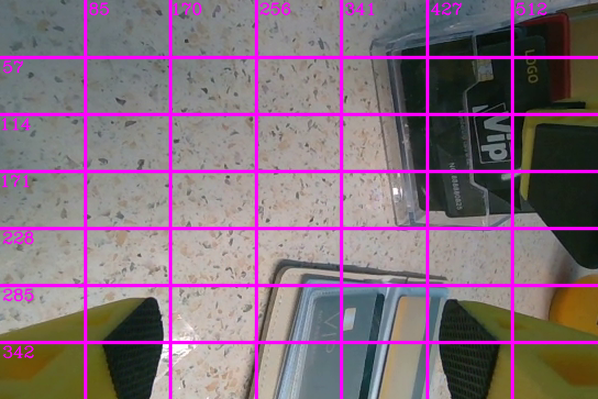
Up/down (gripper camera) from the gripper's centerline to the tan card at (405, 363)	Down.
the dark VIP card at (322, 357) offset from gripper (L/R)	11mm right.
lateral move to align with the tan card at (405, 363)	62mm right.
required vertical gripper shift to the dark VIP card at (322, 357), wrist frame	98mm down.
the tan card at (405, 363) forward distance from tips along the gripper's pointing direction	103mm.
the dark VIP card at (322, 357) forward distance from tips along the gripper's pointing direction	69mm.
